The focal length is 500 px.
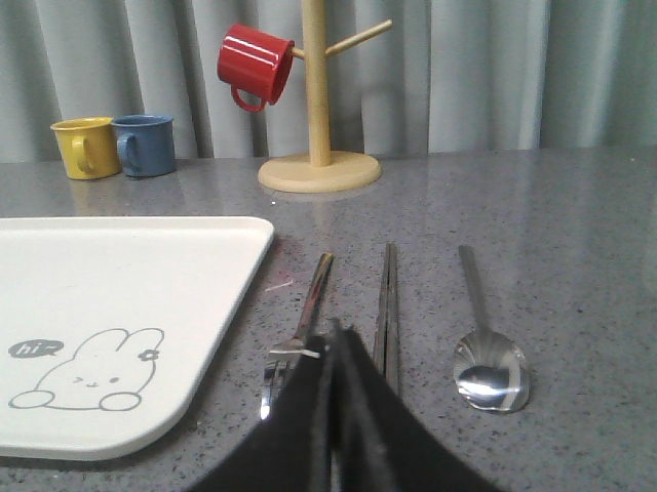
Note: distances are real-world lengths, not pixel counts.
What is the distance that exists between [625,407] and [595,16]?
55.3 centimetres

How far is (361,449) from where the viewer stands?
0.070 m

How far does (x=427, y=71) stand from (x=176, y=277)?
443mm

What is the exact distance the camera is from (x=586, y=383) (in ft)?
0.815

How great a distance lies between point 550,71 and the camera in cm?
65.6

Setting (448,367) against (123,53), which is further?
(123,53)

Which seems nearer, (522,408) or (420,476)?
(420,476)

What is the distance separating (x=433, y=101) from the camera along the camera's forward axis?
2.175 feet

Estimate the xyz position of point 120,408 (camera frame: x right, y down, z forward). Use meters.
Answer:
(-0.099, 0.084, 0.246)

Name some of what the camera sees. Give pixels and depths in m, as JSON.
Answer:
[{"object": "silver fork", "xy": [309, 310], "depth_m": 0.323}, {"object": "long-handled spoon", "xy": [489, 364], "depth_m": 0.257}]

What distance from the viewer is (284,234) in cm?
44.5

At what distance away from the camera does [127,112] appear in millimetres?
746

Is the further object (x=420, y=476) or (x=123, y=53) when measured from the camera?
(x=123, y=53)

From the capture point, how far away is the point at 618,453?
0.208 metres

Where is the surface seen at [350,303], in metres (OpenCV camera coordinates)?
(0.016, 0.046, 0.329)

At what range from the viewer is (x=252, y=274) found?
35.1 cm

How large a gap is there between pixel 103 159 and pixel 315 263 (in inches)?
16.11

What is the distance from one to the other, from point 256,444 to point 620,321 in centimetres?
28.9
